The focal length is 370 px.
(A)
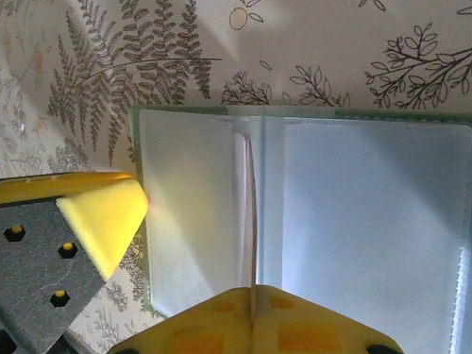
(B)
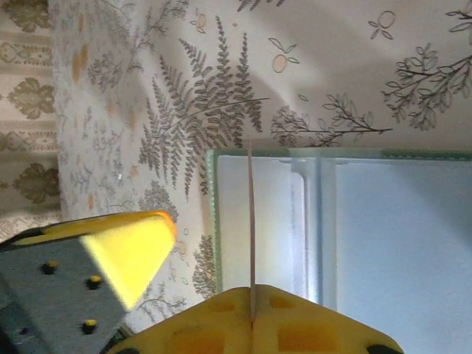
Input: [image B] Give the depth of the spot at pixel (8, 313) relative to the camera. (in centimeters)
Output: 14.4 centimeters.
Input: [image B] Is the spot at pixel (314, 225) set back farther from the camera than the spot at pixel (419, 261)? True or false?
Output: True.
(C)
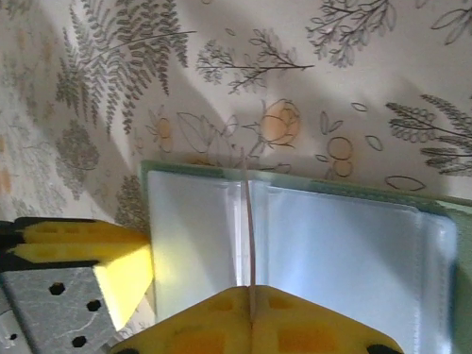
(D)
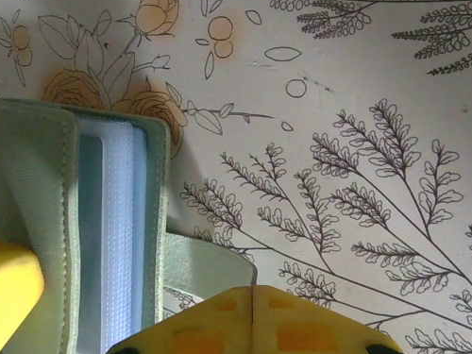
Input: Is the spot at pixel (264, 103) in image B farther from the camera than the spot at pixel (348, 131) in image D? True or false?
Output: True.
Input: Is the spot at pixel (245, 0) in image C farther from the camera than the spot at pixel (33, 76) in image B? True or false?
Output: False.
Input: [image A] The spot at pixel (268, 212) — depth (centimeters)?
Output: 13.8 centimeters.
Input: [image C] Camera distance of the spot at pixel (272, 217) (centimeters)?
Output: 14.2 centimeters.
